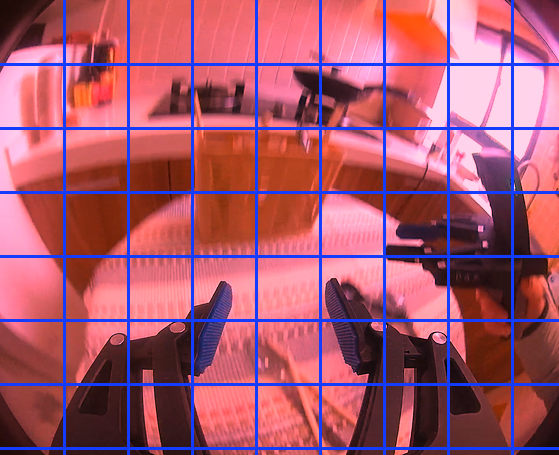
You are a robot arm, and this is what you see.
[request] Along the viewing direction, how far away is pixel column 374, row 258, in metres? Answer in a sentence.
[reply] From where the picture was taken, pixel column 374, row 258 is about 0.343 metres away.
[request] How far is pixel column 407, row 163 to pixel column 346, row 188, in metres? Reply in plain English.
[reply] Straight-line distance, pixel column 407, row 163 to pixel column 346, row 188: 0.242 metres.
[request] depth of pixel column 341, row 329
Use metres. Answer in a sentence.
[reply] The distance from the camera to pixel column 341, row 329 comes out to 0.092 metres.
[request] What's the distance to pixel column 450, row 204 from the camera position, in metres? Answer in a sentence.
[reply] The camera sees pixel column 450, row 204 at a depth of 0.736 metres.
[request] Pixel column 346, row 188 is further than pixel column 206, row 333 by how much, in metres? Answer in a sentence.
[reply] How much farther pixel column 346, row 188 is than pixel column 206, row 333 from the camera: 0.504 metres.
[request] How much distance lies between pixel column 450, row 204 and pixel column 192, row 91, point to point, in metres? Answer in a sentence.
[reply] Pixel column 450, row 204 and pixel column 192, row 91 are 1.088 metres apart.
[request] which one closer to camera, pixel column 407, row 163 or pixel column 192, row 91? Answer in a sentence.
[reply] Checking pixel column 407, row 163 against pixel column 192, row 91, the one with less depth is pixel column 192, row 91.
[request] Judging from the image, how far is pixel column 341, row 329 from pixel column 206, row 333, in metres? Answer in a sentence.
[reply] Measured in 3D, the distance from pixel column 341, row 329 to pixel column 206, row 333 is 0.062 metres.
